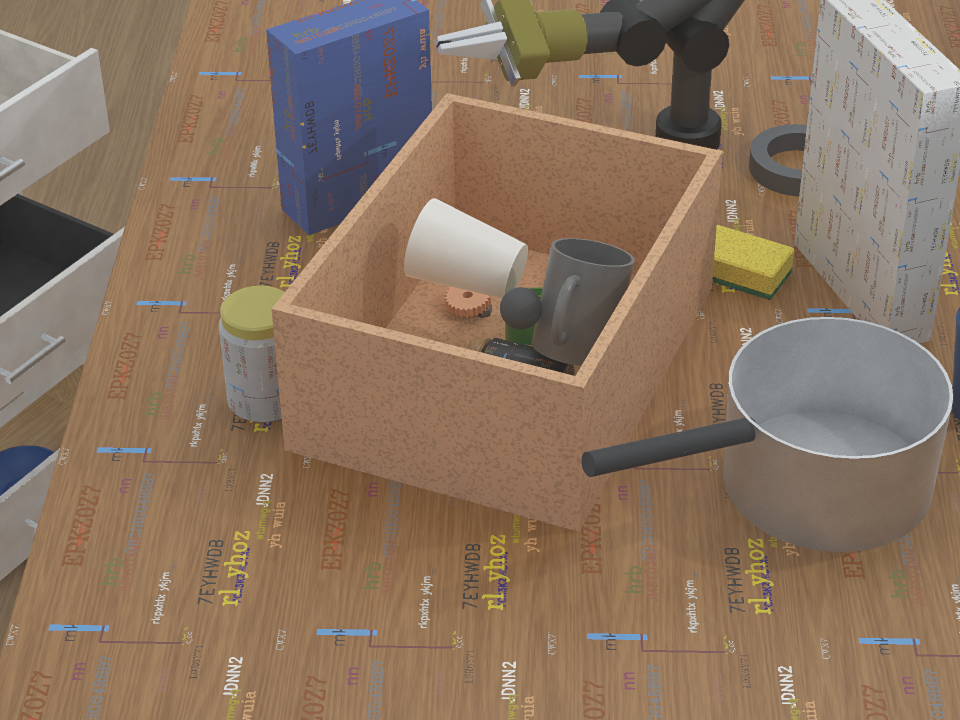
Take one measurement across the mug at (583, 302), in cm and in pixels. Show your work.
Real span ≈ 7.0 cm
Opposite edges: (541, 294), (614, 308)
Span in the image = √((614 - 541)² + (308 - 294)²) = 74 px
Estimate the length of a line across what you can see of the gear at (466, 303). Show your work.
Real span ≈ 4.3 cm
Opposite edges: (445, 299), (485, 308)
Span in the image = √((485 - 445)² + (308 - 299)²) = 41 px
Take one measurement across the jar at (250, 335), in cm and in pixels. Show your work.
Real span ≈ 13.0 cm
Opposite edges: (249, 420), (252, 286)
Span in the image = √((252 - 249)² + (420 - 286)²) = 134 px
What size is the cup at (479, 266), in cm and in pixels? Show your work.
Real span ≈ 11.6 cm
Opposite edges: (411, 232), (517, 285)
Span in the image = √((517 - 411)² + (285 - 232)²) = 119 px
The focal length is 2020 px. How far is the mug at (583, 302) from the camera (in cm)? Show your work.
Depth = focal length · real span / span in the image = 2020 · 7.0 / 74 = 191.1 cm
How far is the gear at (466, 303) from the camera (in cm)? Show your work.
Depth = focal length · real span / span in the image = 2020 · 4.3 / 41 = 211.9 cm
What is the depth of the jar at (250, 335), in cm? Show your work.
Depth = focal length · real span / span in the image = 2020 · 13.0 / 134 = 196.0 cm
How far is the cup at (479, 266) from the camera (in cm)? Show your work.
Depth = focal length · real span / span in the image = 2020 · 11.6 / 119 = 196.9 cm
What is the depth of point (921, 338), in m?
2.043
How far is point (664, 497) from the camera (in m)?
1.872
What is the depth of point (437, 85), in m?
2.448
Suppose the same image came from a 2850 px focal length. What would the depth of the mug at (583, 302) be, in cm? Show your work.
Depth = focal length · real span / span in the image = 2850 · 7.0 / 74 = 269.6 cm
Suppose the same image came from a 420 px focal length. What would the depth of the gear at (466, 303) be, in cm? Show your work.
Depth = focal length · real span / span in the image = 420 · 4.3 / 41 = 44.0 cm
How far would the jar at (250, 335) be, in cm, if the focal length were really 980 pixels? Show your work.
Depth = focal length · real span / span in the image = 980 · 13.0 / 134 = 95.1 cm
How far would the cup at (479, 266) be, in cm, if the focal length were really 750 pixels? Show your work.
Depth = focal length · real span / span in the image = 750 · 11.6 / 119 = 73.1 cm
